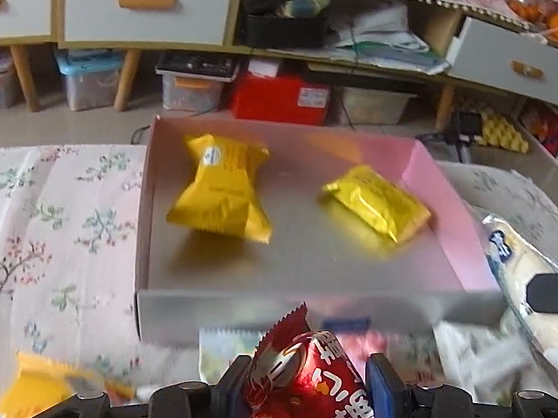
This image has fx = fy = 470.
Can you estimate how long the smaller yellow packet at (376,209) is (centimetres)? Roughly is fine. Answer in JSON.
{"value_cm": 8}
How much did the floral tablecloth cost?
I can't tell its price from the photo.
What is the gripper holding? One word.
Packet
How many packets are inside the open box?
Two packets.
